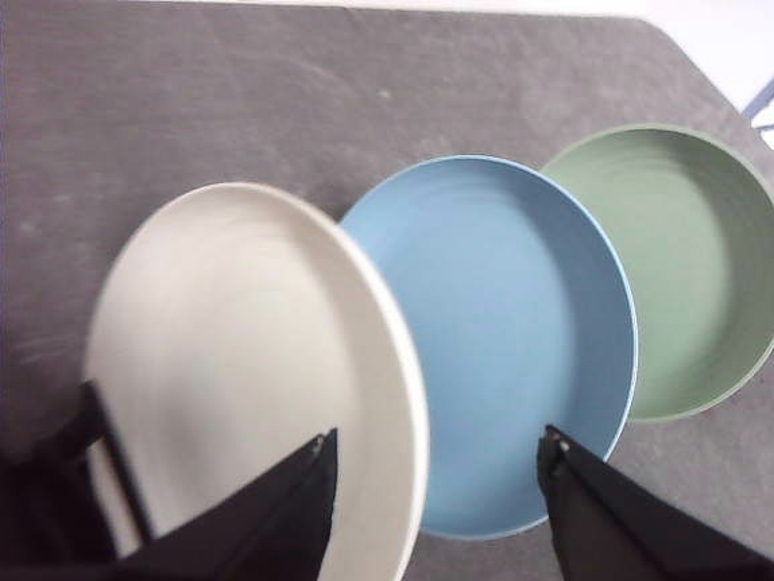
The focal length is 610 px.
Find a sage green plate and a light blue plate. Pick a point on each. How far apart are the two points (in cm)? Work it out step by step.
Sage green plate: at (689, 216), depth ≈ 40.5 cm
Light blue plate: at (503, 275), depth ≈ 33.3 cm
Difference in the image plane ≈ 13.7 cm
Depth difference = 40.5 − 33.3 = 7.2 cm
Distance = √(difference in the image plane² + depth difference²) = √(13.7² + 7.2²) = 15.5 cm
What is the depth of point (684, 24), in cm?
91.6
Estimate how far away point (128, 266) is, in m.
0.29
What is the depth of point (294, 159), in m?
0.50
